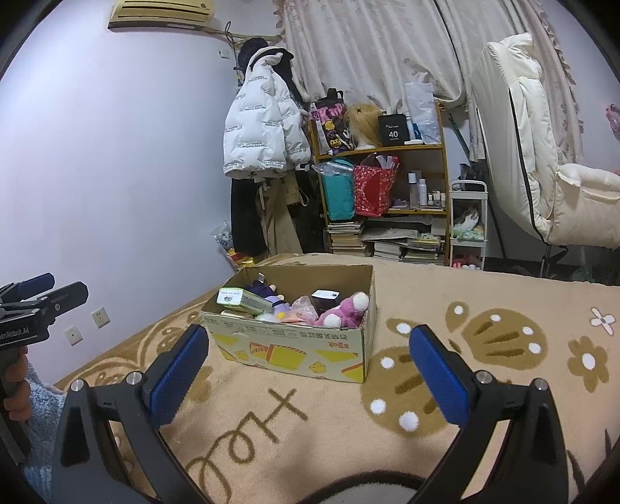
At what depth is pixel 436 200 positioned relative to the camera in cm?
108.1

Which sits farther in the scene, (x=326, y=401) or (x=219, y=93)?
(x=219, y=93)

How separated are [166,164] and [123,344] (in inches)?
41.16

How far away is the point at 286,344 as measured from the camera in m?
0.291

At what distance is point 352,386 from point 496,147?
102.1 cm

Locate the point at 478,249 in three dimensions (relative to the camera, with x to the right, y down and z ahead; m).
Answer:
(0.985, -0.045, 1.138)

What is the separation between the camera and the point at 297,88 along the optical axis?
1.191 metres

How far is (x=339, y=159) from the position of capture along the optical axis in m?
1.183

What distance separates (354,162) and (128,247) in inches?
49.89

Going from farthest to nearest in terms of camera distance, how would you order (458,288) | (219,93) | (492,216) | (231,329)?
(219,93) > (492,216) > (458,288) > (231,329)

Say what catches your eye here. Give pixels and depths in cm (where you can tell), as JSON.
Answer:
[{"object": "tan blanket", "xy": [318, 419], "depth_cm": 24.9}, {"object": "pink plush toy", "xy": [345, 310], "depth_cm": 27.7}, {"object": "dark purple plush", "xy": [267, 293]}, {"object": "cardboard box", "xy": [295, 349], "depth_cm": 29.2}, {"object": "wooden shelf", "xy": [382, 149], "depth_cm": 104.2}, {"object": "small black box", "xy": [326, 297], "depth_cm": 37.5}]

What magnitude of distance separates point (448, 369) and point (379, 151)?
1170 millimetres

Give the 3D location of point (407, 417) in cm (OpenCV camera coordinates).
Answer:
(11.8, 19.2, 22.3)

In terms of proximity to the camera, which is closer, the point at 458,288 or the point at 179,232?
the point at 458,288

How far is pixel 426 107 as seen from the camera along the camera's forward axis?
0.864m

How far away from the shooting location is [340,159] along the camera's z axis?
118.3cm

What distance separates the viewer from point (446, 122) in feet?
3.331

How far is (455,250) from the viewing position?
3.724 ft
